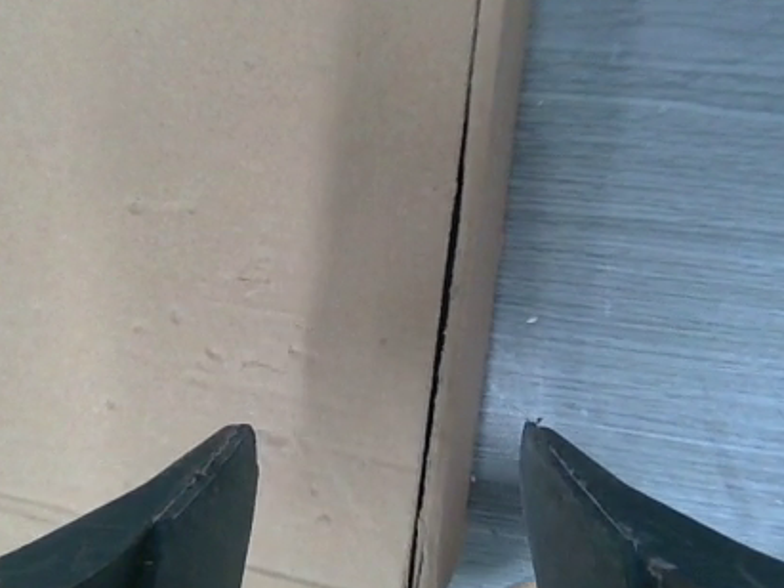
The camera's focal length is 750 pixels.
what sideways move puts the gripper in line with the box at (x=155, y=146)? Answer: Left 0.056 m.
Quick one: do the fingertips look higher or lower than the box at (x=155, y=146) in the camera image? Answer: Lower.
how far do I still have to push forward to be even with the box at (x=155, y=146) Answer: 0.073 m.
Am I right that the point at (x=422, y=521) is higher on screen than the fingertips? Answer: No.
